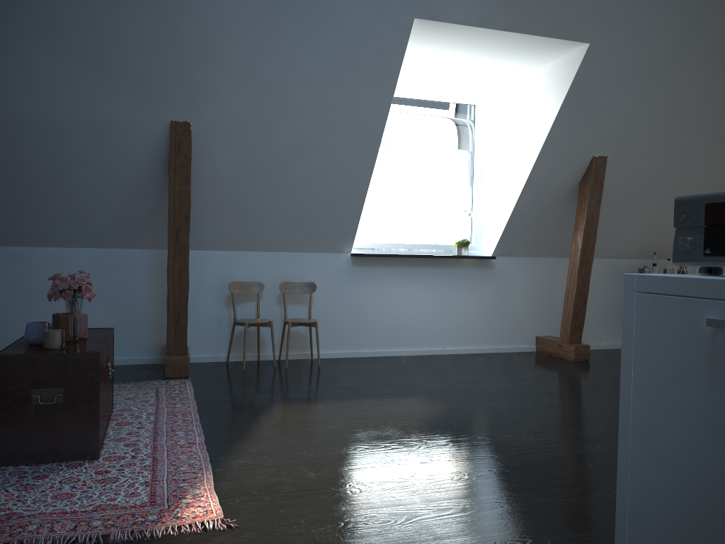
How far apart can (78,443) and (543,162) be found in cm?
427

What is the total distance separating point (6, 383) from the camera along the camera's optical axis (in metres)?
2.71

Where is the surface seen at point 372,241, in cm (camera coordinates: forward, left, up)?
(600, -10, 29)

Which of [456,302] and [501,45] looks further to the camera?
[456,302]

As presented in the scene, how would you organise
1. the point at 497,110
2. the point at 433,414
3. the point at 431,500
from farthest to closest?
the point at 497,110, the point at 433,414, the point at 431,500

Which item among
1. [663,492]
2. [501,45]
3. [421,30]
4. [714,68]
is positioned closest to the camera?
[663,492]

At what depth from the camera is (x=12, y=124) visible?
13.8ft

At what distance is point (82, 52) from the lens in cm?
400

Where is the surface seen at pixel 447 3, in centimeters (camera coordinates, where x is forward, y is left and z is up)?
(431, -58, 184)

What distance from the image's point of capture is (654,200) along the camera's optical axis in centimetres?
613

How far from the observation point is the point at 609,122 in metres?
5.34

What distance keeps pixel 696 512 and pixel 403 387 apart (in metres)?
3.08

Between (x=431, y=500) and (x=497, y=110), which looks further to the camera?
(x=497, y=110)

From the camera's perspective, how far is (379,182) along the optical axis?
22266mm

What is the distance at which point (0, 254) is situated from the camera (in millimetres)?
4851

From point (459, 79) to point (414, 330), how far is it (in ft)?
7.80

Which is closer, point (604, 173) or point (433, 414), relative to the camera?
point (433, 414)

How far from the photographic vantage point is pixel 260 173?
4920mm

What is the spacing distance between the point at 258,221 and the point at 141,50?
1.64m

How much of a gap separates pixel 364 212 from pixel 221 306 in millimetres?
17006

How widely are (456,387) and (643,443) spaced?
2.93 metres

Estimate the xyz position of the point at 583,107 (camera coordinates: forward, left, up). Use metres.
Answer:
(5.17, -1.82, 1.36)

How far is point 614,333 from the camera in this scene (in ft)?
21.8
